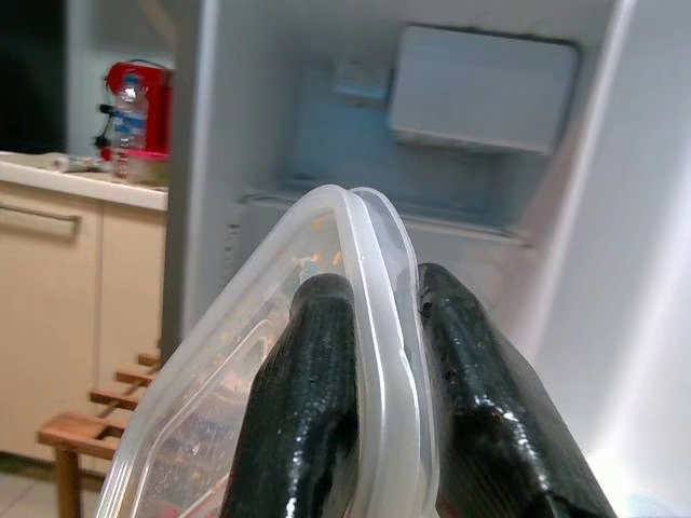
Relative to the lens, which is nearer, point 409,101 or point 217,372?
point 217,372

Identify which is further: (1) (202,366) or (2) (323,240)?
(1) (202,366)

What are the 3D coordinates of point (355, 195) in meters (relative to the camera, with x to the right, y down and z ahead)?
(0.003, -0.016, 0.119)

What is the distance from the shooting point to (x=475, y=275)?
0.575 meters

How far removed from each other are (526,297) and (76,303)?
0.945 meters

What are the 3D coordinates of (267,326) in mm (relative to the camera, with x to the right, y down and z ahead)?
(-26, 24, 146)

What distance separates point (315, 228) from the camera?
13.0cm

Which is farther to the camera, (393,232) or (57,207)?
(57,207)

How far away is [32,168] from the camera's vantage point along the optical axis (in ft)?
3.048

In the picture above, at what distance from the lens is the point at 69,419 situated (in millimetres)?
439

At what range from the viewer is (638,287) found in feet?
0.988

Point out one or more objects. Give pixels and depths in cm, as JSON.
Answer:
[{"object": "container", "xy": [367, 355], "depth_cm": 7.1}]

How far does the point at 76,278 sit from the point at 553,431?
3.608ft

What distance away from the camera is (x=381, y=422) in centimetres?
6.6

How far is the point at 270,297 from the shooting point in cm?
14.5

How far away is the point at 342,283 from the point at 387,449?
0.029m

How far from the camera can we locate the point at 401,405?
6.7 cm

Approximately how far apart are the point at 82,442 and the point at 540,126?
21.80 inches
